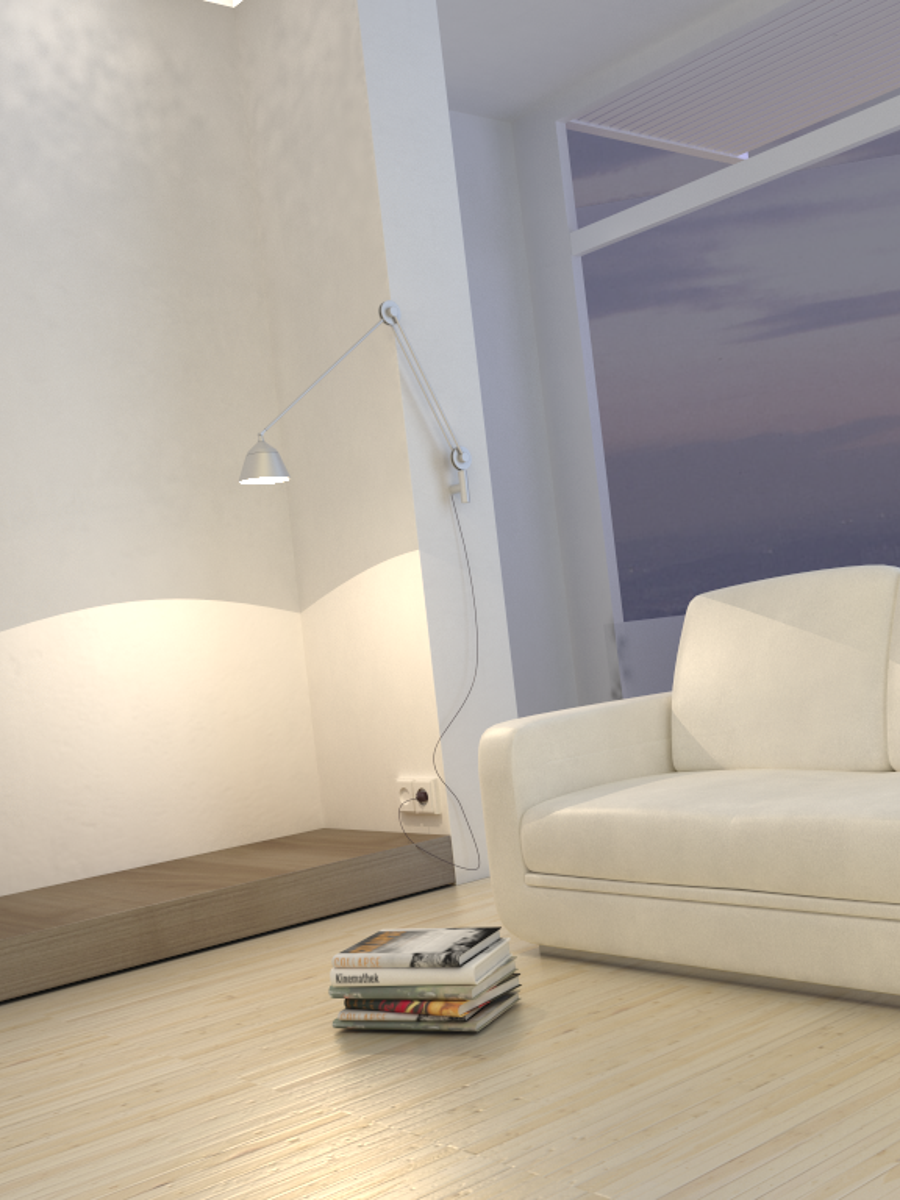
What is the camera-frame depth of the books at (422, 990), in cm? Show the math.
Opposite edges: (331, 997), (516, 967)
Actual size across the line of sight ≈ 39.6 cm
Size in the image = √((516 − 331)² + (997 − 967)²) = 187 px
Focal length ≈ 1390 px
Distance from the camera = focal length × actual size / size in the image = 1390 × 39.6 / 187 = 294.4 cm
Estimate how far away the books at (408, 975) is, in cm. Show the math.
Opposite edges: (330, 983), (511, 952)
Actual size across the line of sight ≈ 38.8 cm
Size in the image = √((511 − 330)² + (983 − 952)²) = 184 px
Distance from the camera = focal length × actual size / size in the image = 1390 × 38.8 / 184 = 293.1 cm
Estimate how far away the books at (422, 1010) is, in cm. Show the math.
Opposite edges: (343, 1010), (484, 1010)
Actual size across the line of sight ≈ 30.0 cm
Size in the image = 484 − 343 = 141 px
Distance from the camera = focal length × actual size / size in the image = 1390 × 30.0 / 141 = 295.7 cm
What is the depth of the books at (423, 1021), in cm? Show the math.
Opposite edges: (332, 1025), (514, 1005)
Actual size across the line of sight ≈ 38.6 cm
Size in the image = √((514 − 332)² + (1025 − 1005)²) = 183 px
Distance from the camera = focal length × actual size / size in the image = 1390 × 38.6 / 183 = 293.2 cm
